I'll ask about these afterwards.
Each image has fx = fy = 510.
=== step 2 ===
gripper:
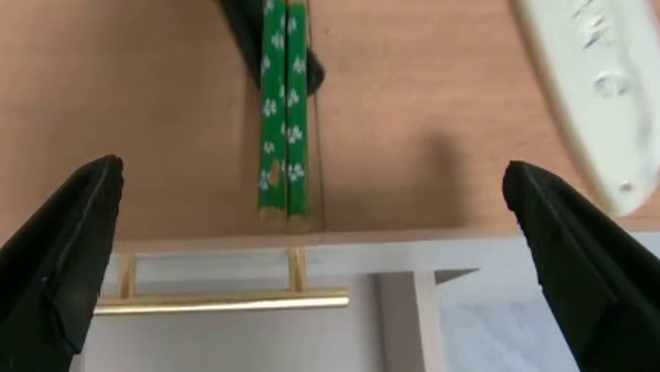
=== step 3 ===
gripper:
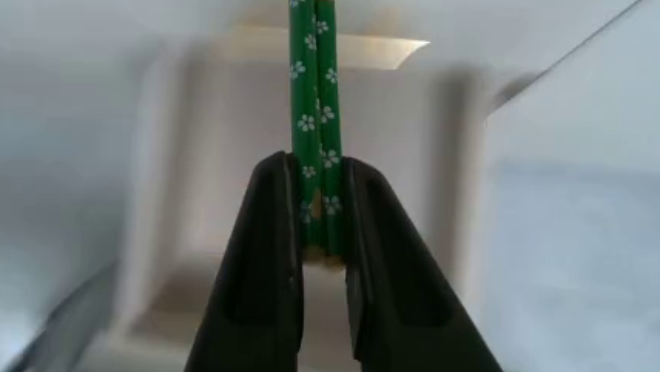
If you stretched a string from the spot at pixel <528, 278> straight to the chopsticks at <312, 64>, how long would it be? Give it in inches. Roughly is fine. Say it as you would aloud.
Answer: Thirty-seven inches.
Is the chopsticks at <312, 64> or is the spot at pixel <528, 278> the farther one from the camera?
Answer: The spot at pixel <528, 278>.
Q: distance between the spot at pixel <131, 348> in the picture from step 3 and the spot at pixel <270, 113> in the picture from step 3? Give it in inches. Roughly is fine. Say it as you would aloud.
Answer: Thirteen inches.
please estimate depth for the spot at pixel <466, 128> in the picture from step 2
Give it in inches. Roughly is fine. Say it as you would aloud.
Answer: Six inches.
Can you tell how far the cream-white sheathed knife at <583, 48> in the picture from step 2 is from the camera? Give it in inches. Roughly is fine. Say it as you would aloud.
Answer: Six inches.
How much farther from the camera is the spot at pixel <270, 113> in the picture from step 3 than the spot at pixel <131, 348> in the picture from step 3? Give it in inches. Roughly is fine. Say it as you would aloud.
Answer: Six inches.
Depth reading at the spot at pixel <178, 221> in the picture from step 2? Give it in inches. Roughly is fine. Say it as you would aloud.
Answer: Six inches.
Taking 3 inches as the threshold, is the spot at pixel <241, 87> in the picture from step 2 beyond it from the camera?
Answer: Yes.
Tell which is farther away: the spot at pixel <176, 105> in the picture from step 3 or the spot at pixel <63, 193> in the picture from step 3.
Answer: The spot at pixel <63, 193> in the picture from step 3.
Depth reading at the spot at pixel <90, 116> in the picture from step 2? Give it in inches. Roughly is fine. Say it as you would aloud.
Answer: Six inches.
